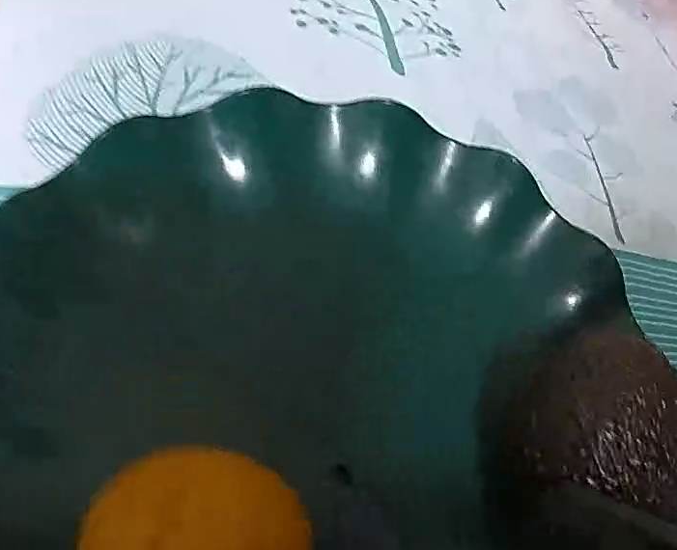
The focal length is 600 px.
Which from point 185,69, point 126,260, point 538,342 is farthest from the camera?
point 185,69

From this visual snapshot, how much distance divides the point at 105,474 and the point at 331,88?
172 millimetres

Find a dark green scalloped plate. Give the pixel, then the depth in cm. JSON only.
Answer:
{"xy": [264, 226], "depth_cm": 18.3}

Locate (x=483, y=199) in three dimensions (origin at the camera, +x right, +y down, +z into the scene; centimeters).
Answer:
(5.1, -2.7, 20.3)

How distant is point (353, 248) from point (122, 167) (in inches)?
2.99

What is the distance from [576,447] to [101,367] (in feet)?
0.411

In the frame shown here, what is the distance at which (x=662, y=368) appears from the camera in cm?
14.7

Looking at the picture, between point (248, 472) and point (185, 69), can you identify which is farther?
point (185, 69)

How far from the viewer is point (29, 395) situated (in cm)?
13.5

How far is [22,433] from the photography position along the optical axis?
0.427 feet

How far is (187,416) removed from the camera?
0.495ft

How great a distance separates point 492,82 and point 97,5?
18.3 centimetres

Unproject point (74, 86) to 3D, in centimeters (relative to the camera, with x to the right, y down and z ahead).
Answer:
(-9.6, -7.5, 20.4)

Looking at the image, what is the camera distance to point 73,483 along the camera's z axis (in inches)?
5.16

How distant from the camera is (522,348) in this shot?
192 millimetres

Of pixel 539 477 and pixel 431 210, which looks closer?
pixel 539 477

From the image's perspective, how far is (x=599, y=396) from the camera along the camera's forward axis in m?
0.139

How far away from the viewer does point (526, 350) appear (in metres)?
0.191
